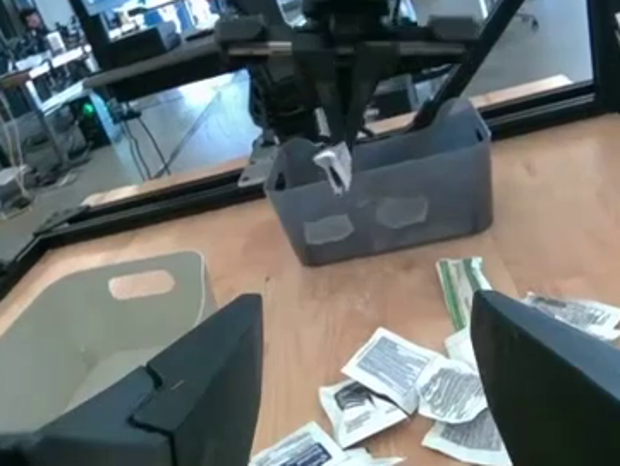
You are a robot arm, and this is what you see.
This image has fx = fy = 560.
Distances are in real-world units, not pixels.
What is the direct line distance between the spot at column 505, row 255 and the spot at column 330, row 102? 18.5 centimeters
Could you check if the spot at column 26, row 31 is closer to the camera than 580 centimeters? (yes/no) yes
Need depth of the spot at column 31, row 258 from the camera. 70.9 centimeters
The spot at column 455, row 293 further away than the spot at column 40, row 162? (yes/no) no
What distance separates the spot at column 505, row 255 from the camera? 43.7 centimeters
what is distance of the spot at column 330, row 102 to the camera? 38.1 centimeters
